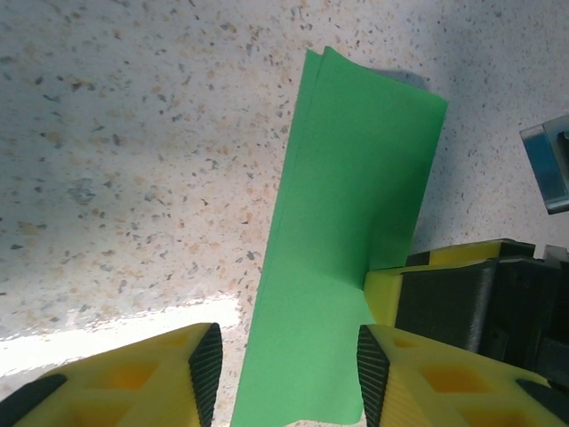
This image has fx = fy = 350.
Which has more distance from the camera: the surface at (306, 69) or the surface at (78, 153)? Answer in a sentence. Answer: Out of the surface at (78, 153) and the surface at (306, 69), the one further from the camera is the surface at (306, 69).
is the surface at (398, 244) further away than 40 centimetres from cam
Reply YES or NO. Answer: NO
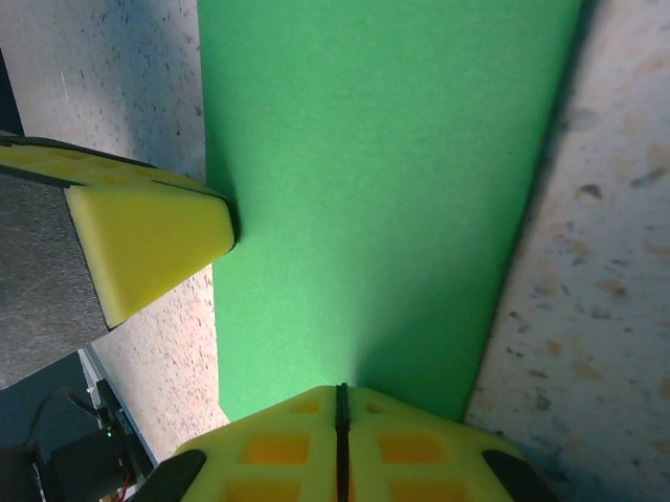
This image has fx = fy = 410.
Which has more distance from the camera: the surface at (370, 430) or the surface at (201, 343)? Answer in a sentence. Answer: Out of the surface at (201, 343) and the surface at (370, 430), the one further from the camera is the surface at (201, 343).
is the surface at (241, 396) further away than 20 centimetres from cam
Reply YES or NO. Answer: NO
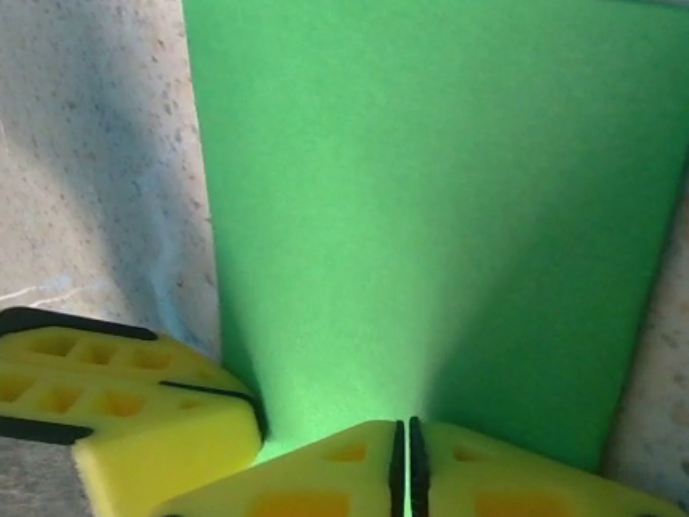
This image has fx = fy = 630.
Which has more distance from the camera: the surface at (53, 296) or the surface at (568, 365)? Answer in a sentence. Answer: Out of the surface at (568, 365) and the surface at (53, 296), the one further from the camera is the surface at (53, 296).
is the surface at (398, 58) further away than 10 centimetres from cam
Reply YES or NO. Answer: NO
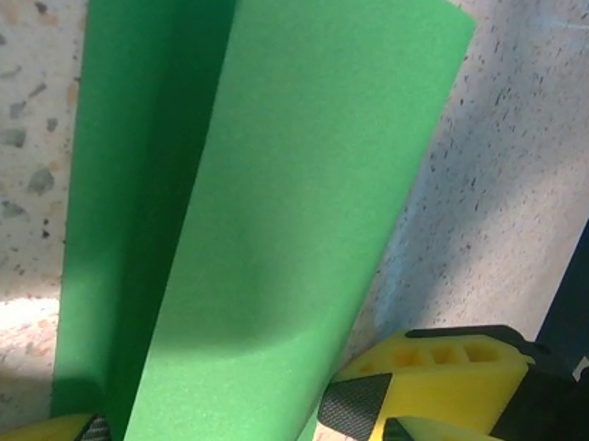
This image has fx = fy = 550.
Which has more distance from the camera: the surface at (305, 231) or the surface at (54, 96)? Answer in a sentence. Answer: Out of the surface at (54, 96) and the surface at (305, 231), the one further from the camera is the surface at (305, 231).
is the surface at (572, 173) further away than 20 centimetres from cam
Reply YES or NO. Answer: YES
